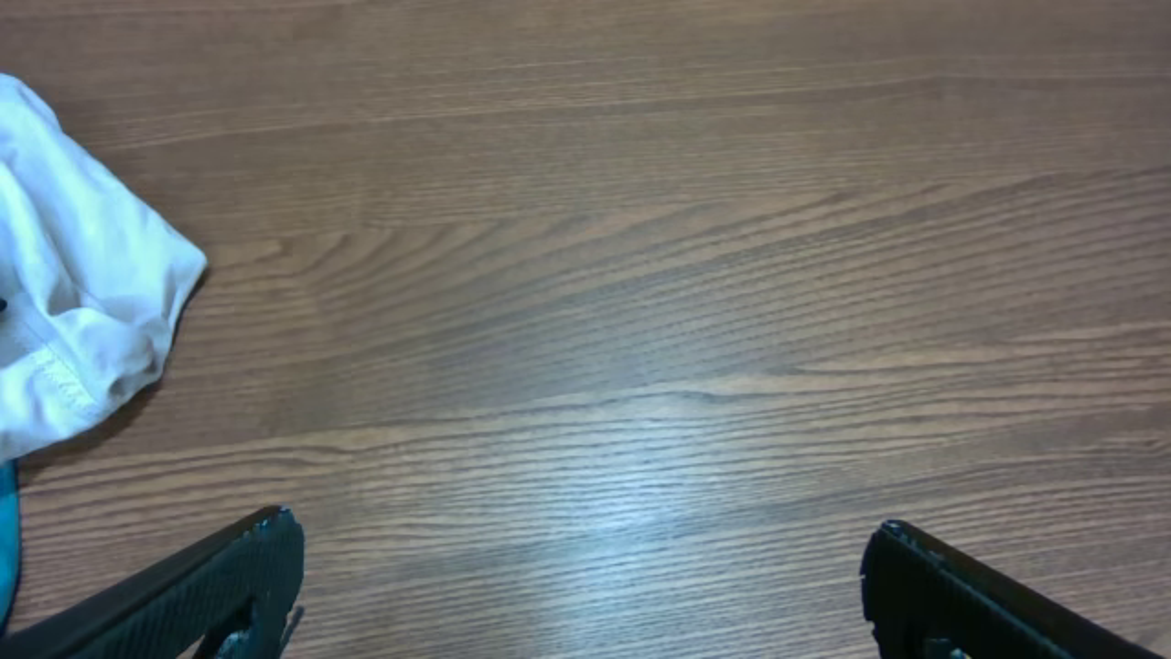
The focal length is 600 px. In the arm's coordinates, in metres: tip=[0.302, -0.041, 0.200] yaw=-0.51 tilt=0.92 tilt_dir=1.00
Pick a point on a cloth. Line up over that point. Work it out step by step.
Cloth: at (99, 266)
Where the gripper would land: (546, 595)
Offset right in the image ≈ -0.231 m
Offset up in the image ≈ 0.145 m
Image right, in the arm's axes = (cos(yaw), sin(yaw)) = (cos(-0.51), sin(-0.51)) = (0.873, -0.488)
Image up, in the arm's axes = (-sin(yaw), cos(yaw)) = (0.488, 0.873)
Move = offset right * image right + offset up * image up = -0.231 * (0.873, -0.488) + 0.145 * (0.488, 0.873) = (-0.131, 0.239) m
Goal = tip + move = (0.302, -0.041) + (-0.131, 0.239) = (0.171, 0.198) m
Distance to move = sqrt((-0.131)^2 + 0.239^2) = 0.273 m
Lined up before the move (within 0.02 m)? 0.273 >= 0.02, so no
